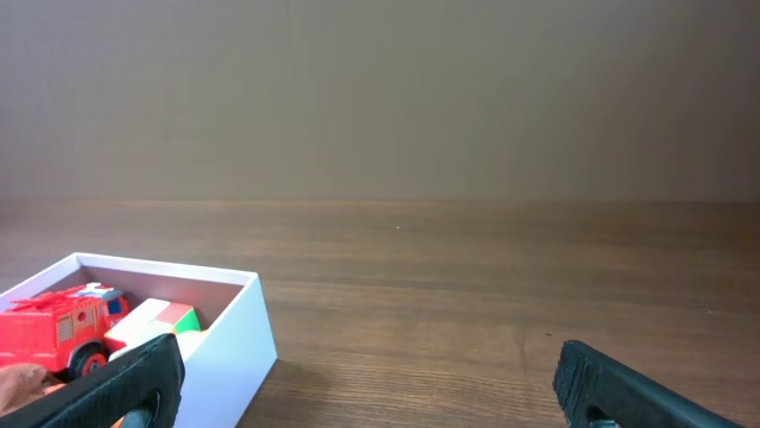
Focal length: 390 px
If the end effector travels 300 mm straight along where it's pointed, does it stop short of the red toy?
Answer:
no
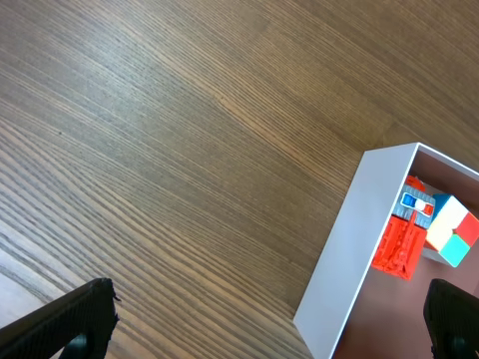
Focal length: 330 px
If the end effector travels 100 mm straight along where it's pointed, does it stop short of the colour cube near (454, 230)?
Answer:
yes
